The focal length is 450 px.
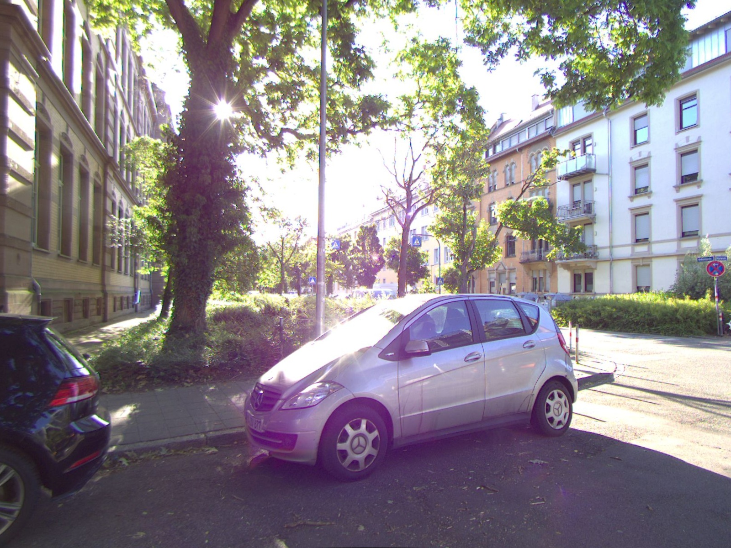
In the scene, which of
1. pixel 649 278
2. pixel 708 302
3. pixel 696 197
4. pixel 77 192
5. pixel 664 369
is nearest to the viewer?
pixel 664 369

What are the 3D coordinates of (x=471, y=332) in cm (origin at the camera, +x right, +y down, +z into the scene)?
(112, 59, 472)

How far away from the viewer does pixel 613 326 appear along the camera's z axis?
778 inches

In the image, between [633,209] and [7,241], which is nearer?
[7,241]

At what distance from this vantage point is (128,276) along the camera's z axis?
26572 mm

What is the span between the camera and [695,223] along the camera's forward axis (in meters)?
27.2

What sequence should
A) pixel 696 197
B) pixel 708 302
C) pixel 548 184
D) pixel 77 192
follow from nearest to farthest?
pixel 77 192 → pixel 708 302 → pixel 696 197 → pixel 548 184

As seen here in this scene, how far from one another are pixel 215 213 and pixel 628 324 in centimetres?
1767

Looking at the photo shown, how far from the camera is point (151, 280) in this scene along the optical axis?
124 feet

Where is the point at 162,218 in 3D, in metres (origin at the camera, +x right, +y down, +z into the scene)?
(-4.64, -1.22, 10.38)

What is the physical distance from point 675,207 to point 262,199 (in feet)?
84.0

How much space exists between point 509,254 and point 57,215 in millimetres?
37791

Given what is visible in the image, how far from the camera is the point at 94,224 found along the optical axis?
59.2 feet

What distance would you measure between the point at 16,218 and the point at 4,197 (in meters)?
0.83

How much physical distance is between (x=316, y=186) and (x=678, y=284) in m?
19.9

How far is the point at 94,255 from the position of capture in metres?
18.0

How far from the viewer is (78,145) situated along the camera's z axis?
15096 mm

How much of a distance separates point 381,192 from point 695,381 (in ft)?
42.0

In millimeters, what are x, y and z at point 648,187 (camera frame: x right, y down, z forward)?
(19044, -5610, 29971)

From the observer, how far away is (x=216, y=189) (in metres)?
10.3

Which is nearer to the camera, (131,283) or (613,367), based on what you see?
(613,367)

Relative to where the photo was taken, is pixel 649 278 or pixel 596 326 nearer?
pixel 596 326

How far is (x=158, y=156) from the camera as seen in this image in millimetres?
9856
